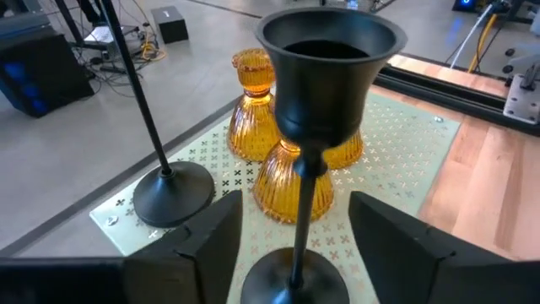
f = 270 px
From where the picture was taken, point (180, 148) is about 1.713 meters away.
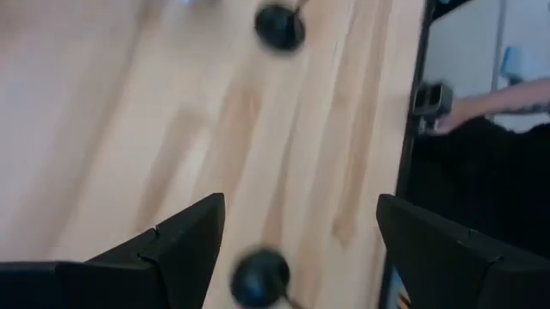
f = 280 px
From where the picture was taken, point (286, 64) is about 0.357 meters away.
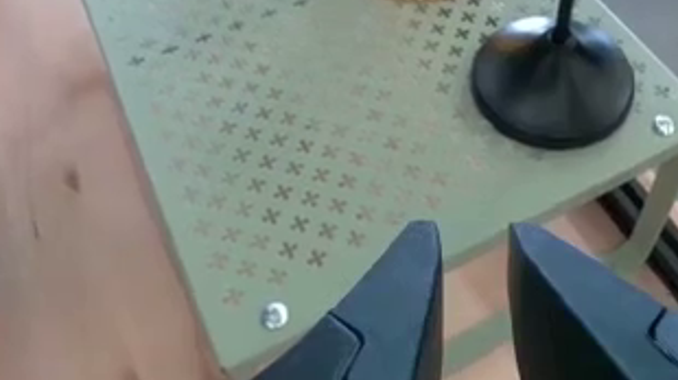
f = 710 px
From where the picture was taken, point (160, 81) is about 0.314 meters away.
